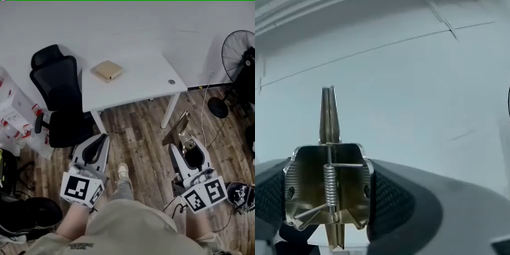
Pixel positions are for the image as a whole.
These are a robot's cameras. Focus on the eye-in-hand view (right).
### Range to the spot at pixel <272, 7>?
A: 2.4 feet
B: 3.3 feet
A

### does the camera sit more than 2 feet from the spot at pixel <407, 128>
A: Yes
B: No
A

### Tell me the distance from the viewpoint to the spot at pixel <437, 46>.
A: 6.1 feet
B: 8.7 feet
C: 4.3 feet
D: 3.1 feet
C

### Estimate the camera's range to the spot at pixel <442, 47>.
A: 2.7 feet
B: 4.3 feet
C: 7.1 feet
B

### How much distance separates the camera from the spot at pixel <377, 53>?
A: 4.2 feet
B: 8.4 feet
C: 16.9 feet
A

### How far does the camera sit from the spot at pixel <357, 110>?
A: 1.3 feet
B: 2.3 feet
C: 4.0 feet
C

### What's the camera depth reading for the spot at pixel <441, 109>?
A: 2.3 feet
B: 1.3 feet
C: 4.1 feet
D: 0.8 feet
C

